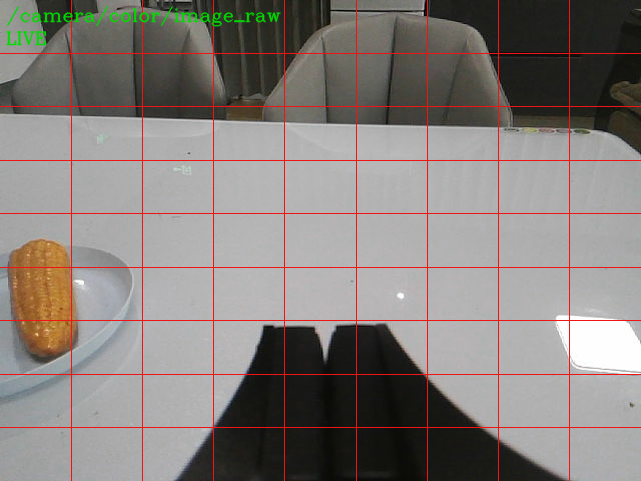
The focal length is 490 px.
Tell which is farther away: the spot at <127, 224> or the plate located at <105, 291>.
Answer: Out of the spot at <127, 224> and the plate located at <105, 291>, the one further from the camera is the spot at <127, 224>.
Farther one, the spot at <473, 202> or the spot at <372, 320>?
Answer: In terms of distance to the camera, between the spot at <473, 202> and the spot at <372, 320> the larger belongs to the spot at <473, 202>.
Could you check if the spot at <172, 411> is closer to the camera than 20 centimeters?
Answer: no
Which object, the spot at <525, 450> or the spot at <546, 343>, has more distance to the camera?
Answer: In terms of distance to the camera, between the spot at <525, 450> and the spot at <546, 343> the larger belongs to the spot at <546, 343>.
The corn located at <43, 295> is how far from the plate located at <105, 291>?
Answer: The direct distance between the plate located at <105, 291> and the corn located at <43, 295> works out to 7.0 centimeters.
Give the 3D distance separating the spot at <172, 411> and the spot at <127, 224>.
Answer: The spot at <172, 411> and the spot at <127, 224> sit about 28.5 centimeters from each other.
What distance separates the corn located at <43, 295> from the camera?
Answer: Judging by eye, the corn located at <43, 295> is 37.3 centimeters from the camera.
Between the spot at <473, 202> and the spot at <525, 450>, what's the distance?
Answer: The Euclidean distance from the spot at <473, 202> to the spot at <525, 450> measures 34.4 centimeters.
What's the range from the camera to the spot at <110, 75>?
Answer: The spot at <110, 75> is at a depth of 118.3 centimeters.
